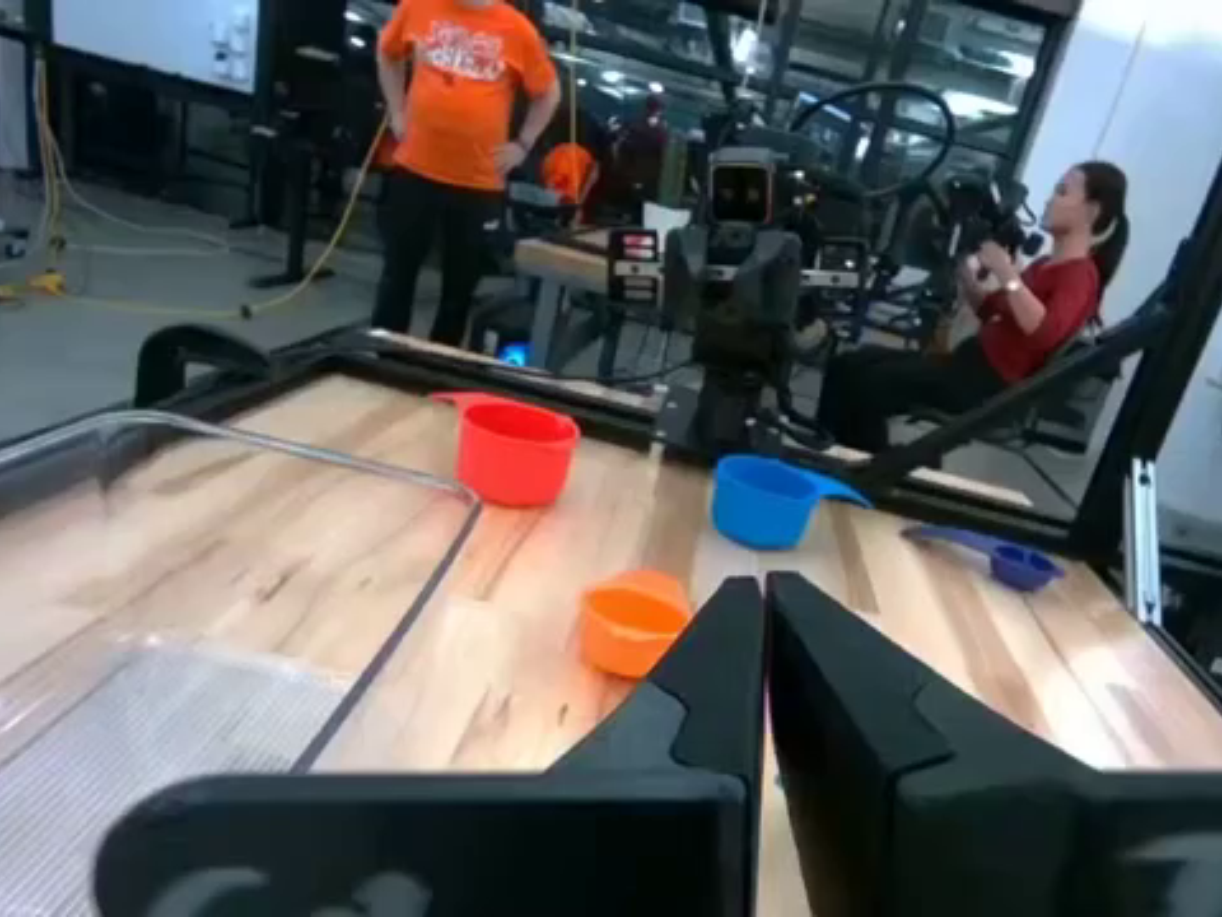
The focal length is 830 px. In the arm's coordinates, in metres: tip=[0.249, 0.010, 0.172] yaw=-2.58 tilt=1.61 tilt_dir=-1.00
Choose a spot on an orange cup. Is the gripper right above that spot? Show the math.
Orange cup: at (635, 607)
Going straight down, the gripper lands: below the image
Offset right in the image ≈ 0.004 m
Offset up in the image ≈ 0.312 m
Image right, in the arm's axes = (cos(yaw), sin(yaw)) = (cos(-2.58), sin(-2.58)) = (-0.846, -0.533)
Image up, in the arm's axes = (-sin(yaw), cos(yaw)) = (0.533, -0.846)
Move = offset right × image right + offset up × image up = 0.004 × (-0.846, -0.533) + 0.312 × (0.533, -0.846) = (0.163, -0.266) m
New position = tip + move = (0.249, 0.010) + (0.163, -0.266) = (0.412, -0.256) m
Distance to move = √(0.163² + (-0.266)²) = 0.312 m
Lined up (within 0.02 m)? 0.312 ≥ 0.02, so no
